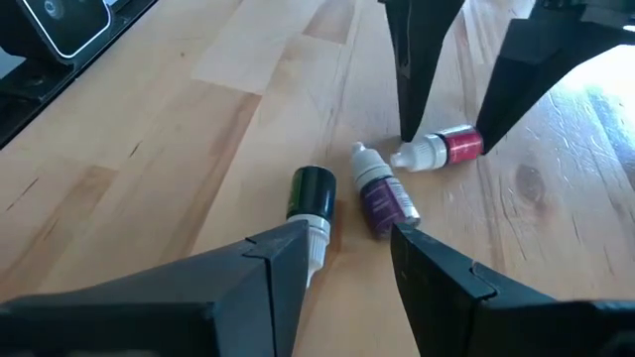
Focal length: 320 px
fingertip proximity the white cap at pixel [422, 154] or the dark food coloring bottle at pixel [387, 202]: the dark food coloring bottle
